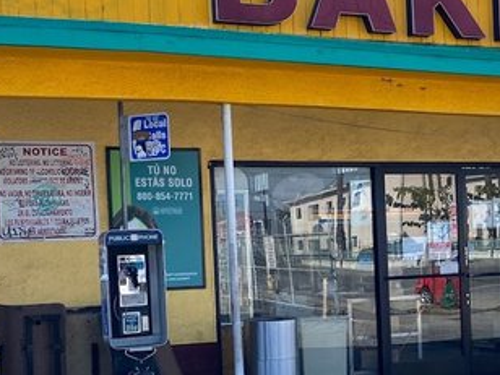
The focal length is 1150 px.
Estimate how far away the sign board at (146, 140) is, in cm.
815.6
